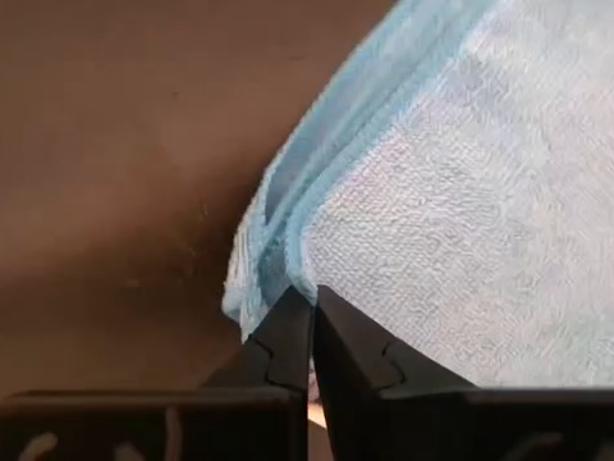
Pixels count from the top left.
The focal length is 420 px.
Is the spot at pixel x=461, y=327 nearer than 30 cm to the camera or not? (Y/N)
Y
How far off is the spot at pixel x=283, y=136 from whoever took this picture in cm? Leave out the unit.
13.1
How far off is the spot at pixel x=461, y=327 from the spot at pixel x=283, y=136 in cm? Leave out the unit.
8.7
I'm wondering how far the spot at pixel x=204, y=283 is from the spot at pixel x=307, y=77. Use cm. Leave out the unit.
7.3
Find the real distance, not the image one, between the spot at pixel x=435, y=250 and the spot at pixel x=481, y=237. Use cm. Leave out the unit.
1.6
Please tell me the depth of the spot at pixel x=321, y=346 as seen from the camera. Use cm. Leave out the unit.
9.0
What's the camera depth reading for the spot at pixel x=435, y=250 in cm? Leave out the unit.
13.9
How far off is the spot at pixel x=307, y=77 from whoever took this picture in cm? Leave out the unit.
13.2
